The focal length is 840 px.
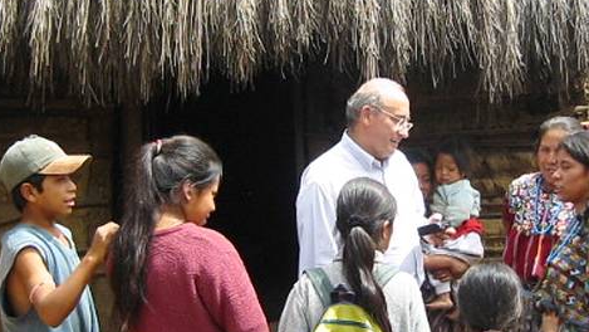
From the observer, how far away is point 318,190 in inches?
117

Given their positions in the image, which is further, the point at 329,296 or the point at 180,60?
the point at 180,60

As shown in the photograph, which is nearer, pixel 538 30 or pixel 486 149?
pixel 538 30

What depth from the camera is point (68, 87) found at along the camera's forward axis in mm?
5011

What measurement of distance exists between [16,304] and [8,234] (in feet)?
0.73

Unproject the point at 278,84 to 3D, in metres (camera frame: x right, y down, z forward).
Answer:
(-0.14, -0.69, 7.22)

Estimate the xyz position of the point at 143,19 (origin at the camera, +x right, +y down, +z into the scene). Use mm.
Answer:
(-727, -708, 4171)

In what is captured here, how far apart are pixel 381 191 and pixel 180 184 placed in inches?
22.8

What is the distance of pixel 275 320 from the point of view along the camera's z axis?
6702 millimetres

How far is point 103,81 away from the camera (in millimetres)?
4337

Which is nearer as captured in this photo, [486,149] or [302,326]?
[302,326]

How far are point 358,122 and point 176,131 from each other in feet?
15.5

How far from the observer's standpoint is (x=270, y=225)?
799cm

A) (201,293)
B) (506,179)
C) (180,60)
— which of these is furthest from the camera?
(506,179)

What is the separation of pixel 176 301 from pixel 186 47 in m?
2.04

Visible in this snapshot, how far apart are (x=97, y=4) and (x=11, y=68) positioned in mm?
567

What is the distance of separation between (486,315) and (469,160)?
6.93 feet

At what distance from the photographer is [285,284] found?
758 cm

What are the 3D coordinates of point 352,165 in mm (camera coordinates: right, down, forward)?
(217, -2, 3164)

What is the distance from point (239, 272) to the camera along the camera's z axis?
2.40m

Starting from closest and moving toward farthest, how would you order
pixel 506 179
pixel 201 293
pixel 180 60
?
pixel 201 293, pixel 180 60, pixel 506 179

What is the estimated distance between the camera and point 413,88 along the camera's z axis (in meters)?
5.37

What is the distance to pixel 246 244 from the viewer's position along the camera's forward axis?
8.16 meters
